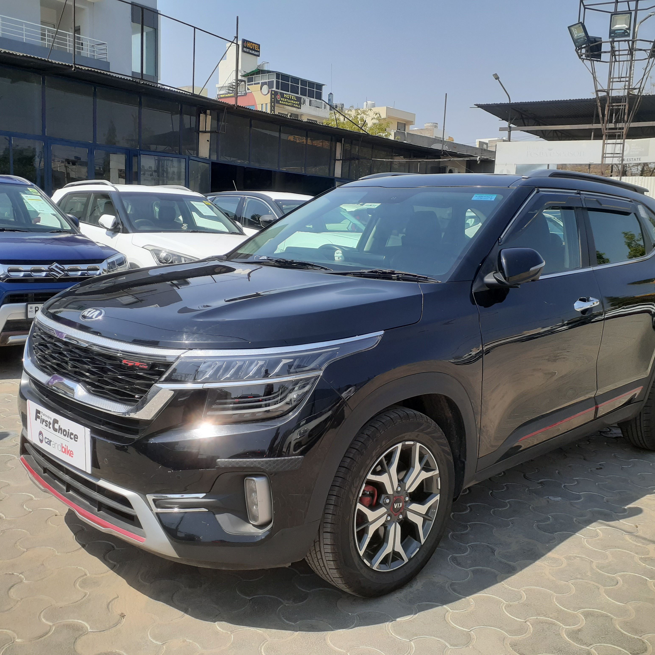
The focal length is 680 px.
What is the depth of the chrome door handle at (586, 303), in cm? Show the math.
Edge pixels: (575, 310), (596, 298)
Real size ≈ 11.9 cm
Apparent size = √((596 - 575)² + (310 - 298)²) = 24 px
Depth = focal length × real size / apparent size = 680 × 11.9 / 24 = 337.2 cm
